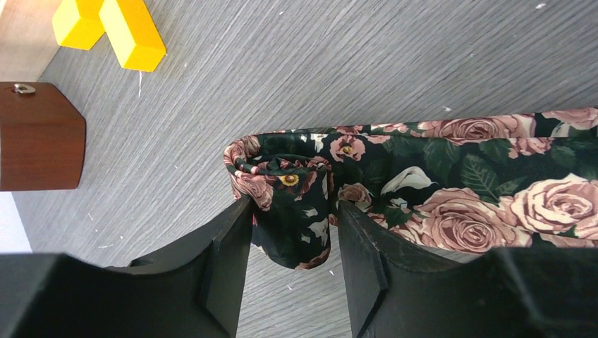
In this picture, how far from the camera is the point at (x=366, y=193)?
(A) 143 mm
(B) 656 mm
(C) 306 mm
A

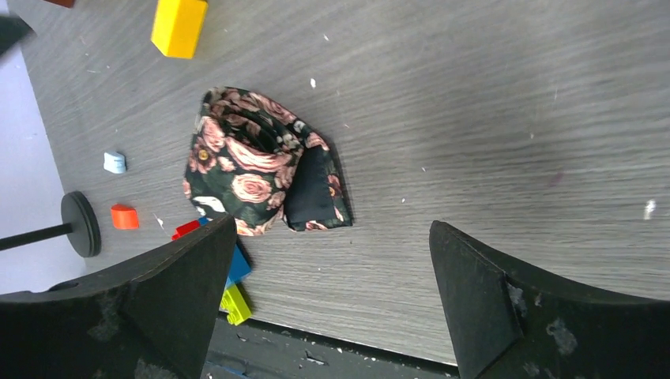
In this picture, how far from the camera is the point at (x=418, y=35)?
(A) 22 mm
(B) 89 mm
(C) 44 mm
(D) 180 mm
D

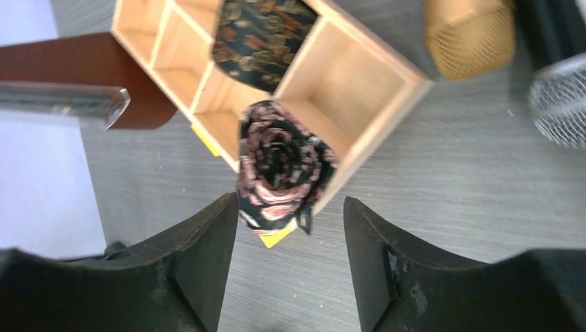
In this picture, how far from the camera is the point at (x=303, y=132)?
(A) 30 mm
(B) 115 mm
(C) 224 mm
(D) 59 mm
C

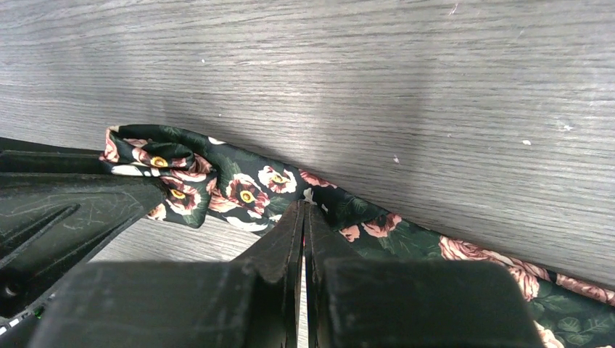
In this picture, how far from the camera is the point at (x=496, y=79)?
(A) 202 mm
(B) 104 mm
B

